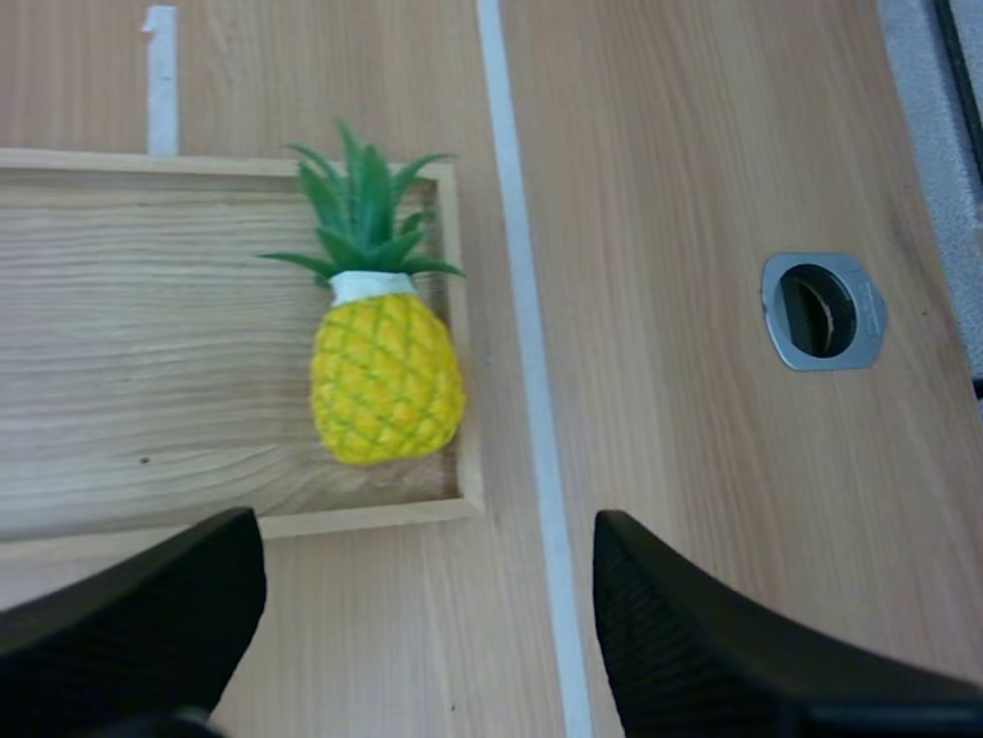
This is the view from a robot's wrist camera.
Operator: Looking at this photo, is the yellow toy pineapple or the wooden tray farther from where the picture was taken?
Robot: the wooden tray
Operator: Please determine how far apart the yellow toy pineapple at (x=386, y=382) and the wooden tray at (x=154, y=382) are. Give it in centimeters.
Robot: 10.8 cm
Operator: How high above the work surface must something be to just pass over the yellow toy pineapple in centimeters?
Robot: 7.2 cm
